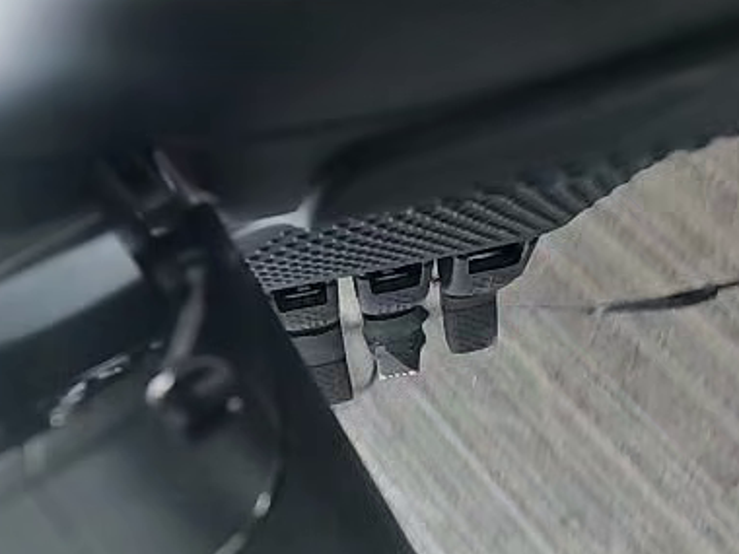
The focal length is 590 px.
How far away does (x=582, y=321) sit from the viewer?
71.1cm

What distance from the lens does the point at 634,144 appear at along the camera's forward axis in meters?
0.078

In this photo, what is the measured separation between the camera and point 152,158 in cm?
5.9

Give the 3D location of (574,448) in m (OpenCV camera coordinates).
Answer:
(0.246, 0.209, 0.734)

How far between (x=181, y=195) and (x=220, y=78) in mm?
12

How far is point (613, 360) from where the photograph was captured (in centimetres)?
69.1

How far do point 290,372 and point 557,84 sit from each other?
1.74 inches

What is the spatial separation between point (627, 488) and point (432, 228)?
0.710m

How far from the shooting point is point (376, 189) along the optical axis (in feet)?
0.248

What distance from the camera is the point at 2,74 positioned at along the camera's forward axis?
51 millimetres

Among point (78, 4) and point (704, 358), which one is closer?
point (78, 4)

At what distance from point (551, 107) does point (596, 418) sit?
0.710 meters

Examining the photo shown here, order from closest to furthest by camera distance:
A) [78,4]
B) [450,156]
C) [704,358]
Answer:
[78,4] < [450,156] < [704,358]

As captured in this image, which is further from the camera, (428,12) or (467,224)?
(467,224)

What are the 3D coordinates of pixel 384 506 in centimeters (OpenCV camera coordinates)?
(0.2, 3.0, 7.4)

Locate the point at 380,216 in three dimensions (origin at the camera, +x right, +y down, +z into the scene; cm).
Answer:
(0.1, -0.8, 8.3)

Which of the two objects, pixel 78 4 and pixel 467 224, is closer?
pixel 78 4

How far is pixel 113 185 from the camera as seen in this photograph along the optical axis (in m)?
0.057

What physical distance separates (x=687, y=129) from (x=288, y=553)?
69 millimetres

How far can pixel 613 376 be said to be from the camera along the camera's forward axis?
2.271 feet

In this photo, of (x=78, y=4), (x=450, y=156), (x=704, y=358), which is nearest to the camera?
(x=78, y=4)

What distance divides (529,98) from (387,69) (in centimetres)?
1.8

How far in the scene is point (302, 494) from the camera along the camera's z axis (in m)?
0.066
